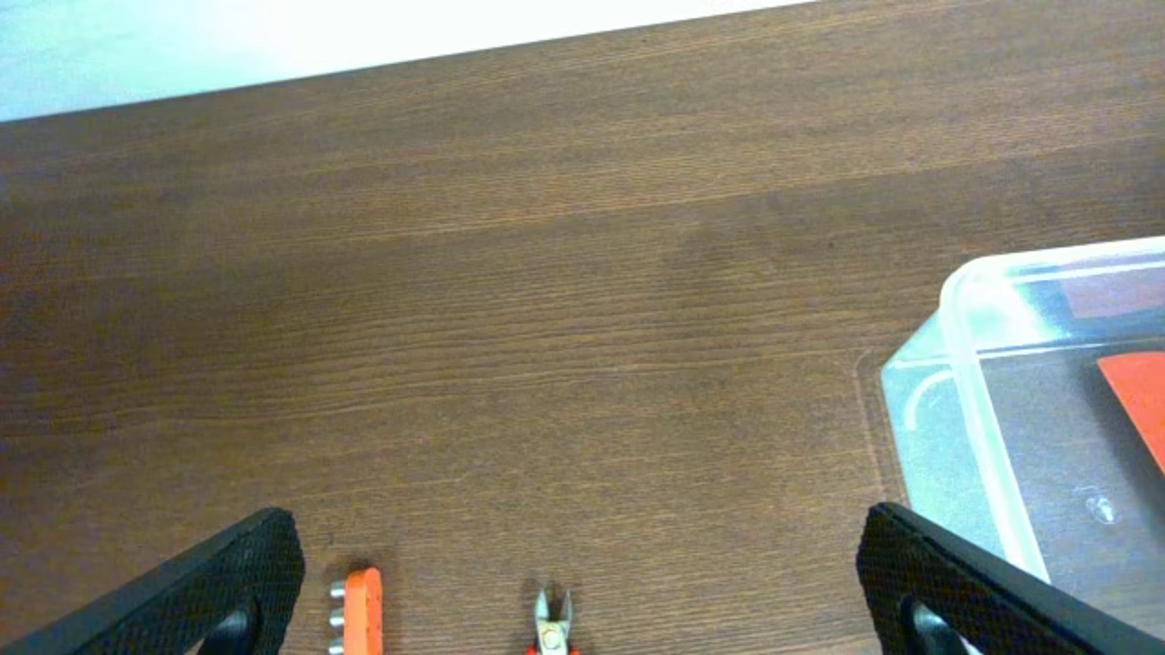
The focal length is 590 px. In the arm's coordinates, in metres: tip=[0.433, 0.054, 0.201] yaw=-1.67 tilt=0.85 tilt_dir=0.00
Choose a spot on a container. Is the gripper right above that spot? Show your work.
Container: pixel (1033, 475)
Going straight down, the gripper lands at: (627, 562)
Gap right in the image ≈ 0.195 m
Gap up in the image ≈ 0.041 m
Image right, in the arm's axes = (cos(yaw), sin(yaw)) = (cos(-1.67), sin(-1.67)) = (-0.099, -0.995)
Image up, in the arm's axes = (-sin(yaw), cos(yaw)) = (0.995, -0.099)
Move = gap right · image right + gap up · image up = 0.195 · (-0.099, -0.995) + 0.041 · (0.995, -0.099) = (0.021, -0.198) m
New position = tip + move = (0.433, 0.054) + (0.021, -0.198) = (0.454, -0.144) m
Distance to move = √(0.021² + (-0.198)²) = 0.199 m
Lined up (within 0.02 m)? 0.199 ≥ 0.02, so no
